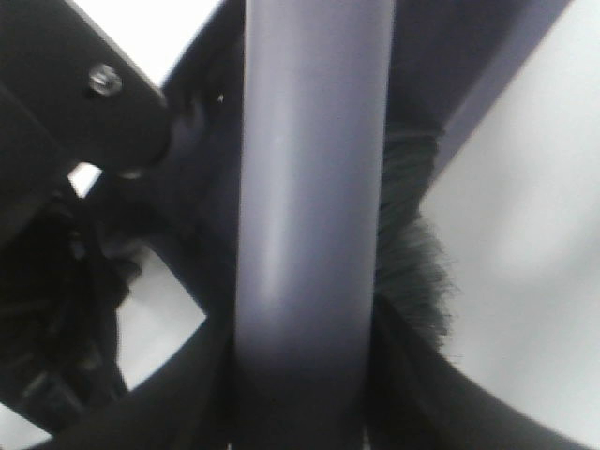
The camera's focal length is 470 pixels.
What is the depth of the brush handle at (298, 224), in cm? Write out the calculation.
Physical size ≈ 2.8 cm
Edge pixels: (239, 222), (376, 227)
Size in the image = √((376 - 239)² + (227 - 222)²) = 137 px
Depth = focal length · physical size / size in the image = 470 · 2.8 / 137 = 9.6 cm
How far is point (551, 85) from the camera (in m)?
0.16
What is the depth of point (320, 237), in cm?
9.0
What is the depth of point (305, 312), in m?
0.09
